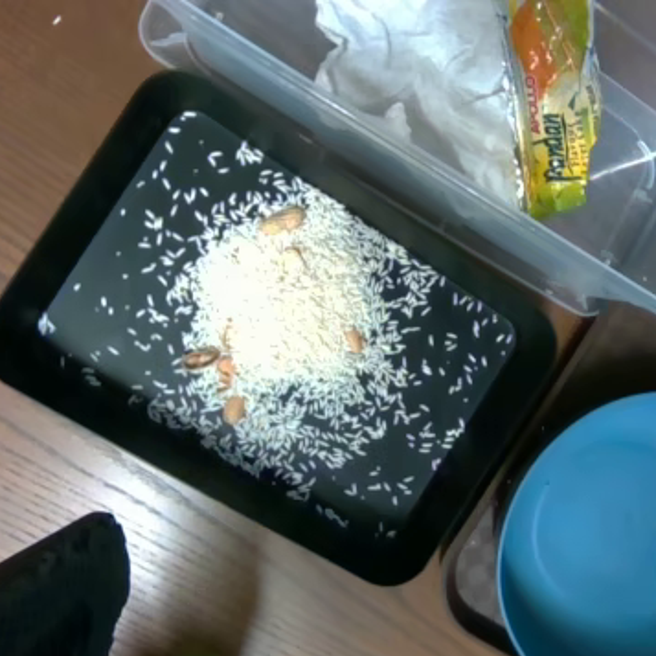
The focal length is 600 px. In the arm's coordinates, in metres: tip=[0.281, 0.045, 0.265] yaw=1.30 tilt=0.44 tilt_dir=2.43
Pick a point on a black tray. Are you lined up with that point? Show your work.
Black tray: pixel (46, 370)
Where the gripper would land: (301, 362)
Error right in the image ~ -0.144 m
Error up in the image ~ -0.004 m
Image right, in the arm's axes = (cos(yaw), sin(yaw)) = (cos(1.30), sin(1.30)) = (0.267, 0.964)
Image up, in the arm's axes = (-sin(yaw), cos(yaw)) = (-0.964, 0.267)
Move = error right * image right + error up * image up = -0.144 * (0.267, 0.964) + (-0.004) * (-0.964, 0.267) = (-0.035, -0.140) m
Target = tip + move = (0.281, 0.045) + (-0.035, -0.140) = (0.246, -0.095) m
Length of the move = sqrt((-0.035)**2 + (-0.140)**2) = 0.144 m
Lined up (within 0.02 m)? 0.144 >= 0.02, so no
